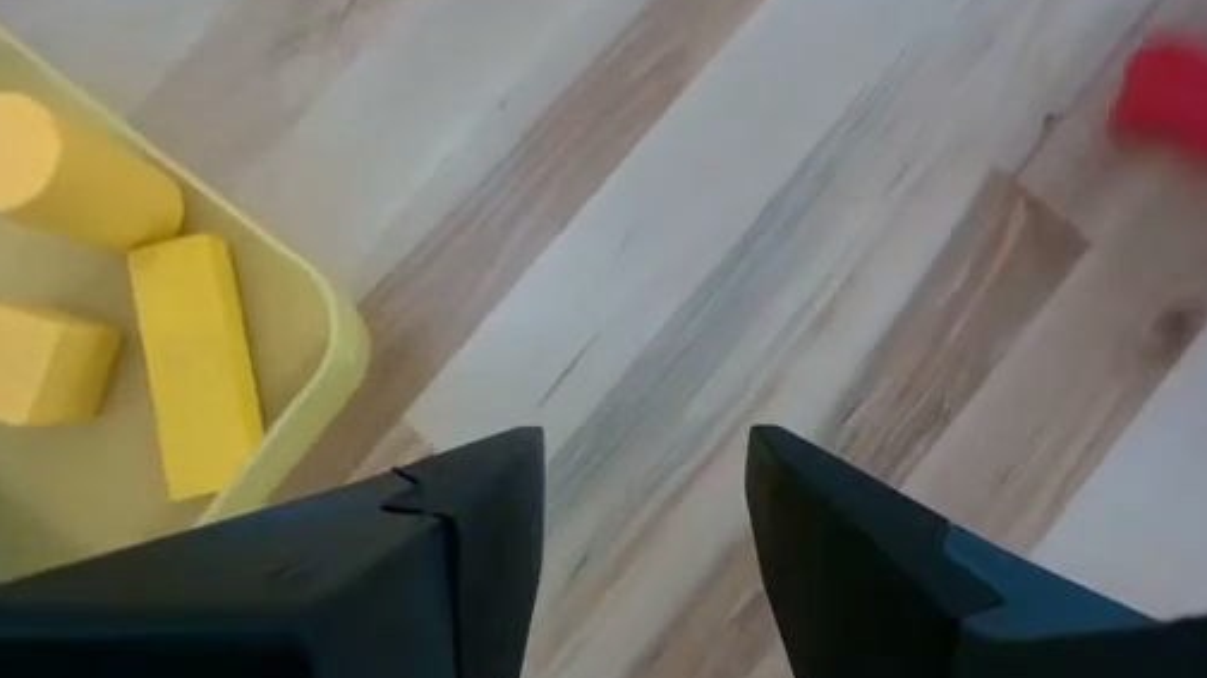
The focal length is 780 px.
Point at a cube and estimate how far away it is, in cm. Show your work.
Position in the image: (22, 355)
Endpoints: (5, 423), (39, 308)
Size in the image = √((39 − 5)² + (423 − 308)²) = 120 px
Real size ≈ 3.2 cm
Distance = focal length × real size ÷ size in the image = 780 × 3.2 ÷ 120 = 20.8 cm
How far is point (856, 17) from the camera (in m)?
0.253
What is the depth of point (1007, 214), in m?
0.247
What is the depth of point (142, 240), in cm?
23.0
